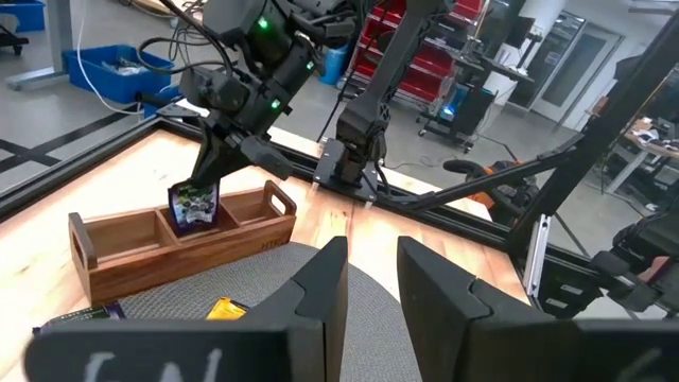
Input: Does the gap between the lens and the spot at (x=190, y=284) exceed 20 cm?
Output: Yes
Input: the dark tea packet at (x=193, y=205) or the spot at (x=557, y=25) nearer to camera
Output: The dark tea packet at (x=193, y=205) is the nearer one.
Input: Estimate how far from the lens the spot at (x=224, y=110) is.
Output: It's 36.4 cm away.
